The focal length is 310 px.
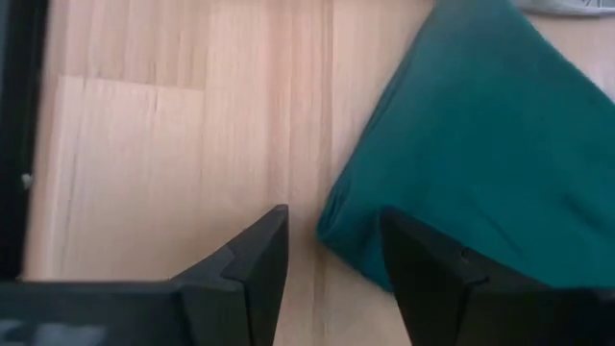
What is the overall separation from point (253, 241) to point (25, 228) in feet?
0.242

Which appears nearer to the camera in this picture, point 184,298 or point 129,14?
point 184,298

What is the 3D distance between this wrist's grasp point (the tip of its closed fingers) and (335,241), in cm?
0.6

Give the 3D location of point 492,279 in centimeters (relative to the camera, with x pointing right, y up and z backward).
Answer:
(3.7, -2.1, -6.1)

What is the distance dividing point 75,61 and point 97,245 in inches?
2.35

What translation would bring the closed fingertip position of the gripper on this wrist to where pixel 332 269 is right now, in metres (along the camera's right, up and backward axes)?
(-0.001, -0.016, -0.002)

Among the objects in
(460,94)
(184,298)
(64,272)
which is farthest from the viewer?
(460,94)

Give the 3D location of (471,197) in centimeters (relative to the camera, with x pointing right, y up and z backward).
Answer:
(6.4, -1.0, -12.0)

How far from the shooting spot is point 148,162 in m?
0.100

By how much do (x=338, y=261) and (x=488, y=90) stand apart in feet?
0.299

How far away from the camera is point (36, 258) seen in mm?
93

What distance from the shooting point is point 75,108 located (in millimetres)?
97

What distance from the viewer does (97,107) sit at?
9.9cm

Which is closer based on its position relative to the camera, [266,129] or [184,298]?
[184,298]

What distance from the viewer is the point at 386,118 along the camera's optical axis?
118 millimetres

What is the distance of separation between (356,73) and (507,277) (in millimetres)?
84

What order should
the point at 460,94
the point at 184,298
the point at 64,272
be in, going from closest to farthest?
1. the point at 184,298
2. the point at 64,272
3. the point at 460,94

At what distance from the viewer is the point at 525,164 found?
12.6cm

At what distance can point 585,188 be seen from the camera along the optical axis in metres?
0.131

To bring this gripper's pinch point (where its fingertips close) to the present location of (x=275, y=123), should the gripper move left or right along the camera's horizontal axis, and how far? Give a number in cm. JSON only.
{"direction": "left", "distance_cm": 2.1}

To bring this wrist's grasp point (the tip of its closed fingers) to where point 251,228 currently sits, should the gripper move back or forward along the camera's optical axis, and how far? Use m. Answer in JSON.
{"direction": "back", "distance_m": 0.024}

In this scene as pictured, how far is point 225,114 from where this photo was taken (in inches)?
4.23

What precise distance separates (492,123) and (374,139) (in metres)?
0.051

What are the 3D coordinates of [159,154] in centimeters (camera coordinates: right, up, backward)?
(-4.8, 0.6, -10.1)

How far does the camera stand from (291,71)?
0.114 metres

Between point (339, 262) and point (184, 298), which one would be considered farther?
point (339, 262)

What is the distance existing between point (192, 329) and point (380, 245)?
8.7cm
